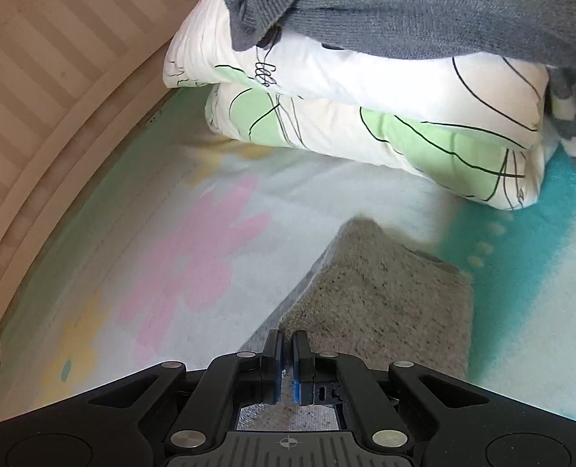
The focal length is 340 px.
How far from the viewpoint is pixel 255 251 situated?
37.5cm

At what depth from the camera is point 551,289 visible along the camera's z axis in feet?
0.597

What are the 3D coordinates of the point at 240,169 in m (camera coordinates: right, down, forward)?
(-0.070, -0.094, 0.494)

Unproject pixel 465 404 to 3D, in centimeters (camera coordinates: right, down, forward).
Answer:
(4.2, 4.0, 6.6)

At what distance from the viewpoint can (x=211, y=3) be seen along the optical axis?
1.006 ft

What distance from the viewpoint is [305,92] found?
0.849 feet

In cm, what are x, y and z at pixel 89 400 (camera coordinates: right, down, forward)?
(-4.6, 3.7, 6.2)

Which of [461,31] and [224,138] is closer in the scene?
[461,31]

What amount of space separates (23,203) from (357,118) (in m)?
1.050

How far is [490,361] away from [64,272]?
905mm

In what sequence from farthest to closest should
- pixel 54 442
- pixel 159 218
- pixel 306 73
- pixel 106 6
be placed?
pixel 106 6, pixel 159 218, pixel 306 73, pixel 54 442

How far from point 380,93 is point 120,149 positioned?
1.004 m

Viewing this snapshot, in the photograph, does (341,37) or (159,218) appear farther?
(159,218)

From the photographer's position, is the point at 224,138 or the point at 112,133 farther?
the point at 112,133

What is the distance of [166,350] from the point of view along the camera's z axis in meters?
0.367

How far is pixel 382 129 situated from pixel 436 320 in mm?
150

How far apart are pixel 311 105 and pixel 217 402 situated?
28.5 centimetres

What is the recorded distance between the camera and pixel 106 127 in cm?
93.6

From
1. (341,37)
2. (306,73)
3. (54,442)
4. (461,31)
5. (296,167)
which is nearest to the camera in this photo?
(54,442)

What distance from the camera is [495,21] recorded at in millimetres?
114

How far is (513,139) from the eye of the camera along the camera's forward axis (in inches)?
5.81

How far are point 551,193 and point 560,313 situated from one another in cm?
10.3

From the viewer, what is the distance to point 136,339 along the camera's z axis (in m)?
0.414
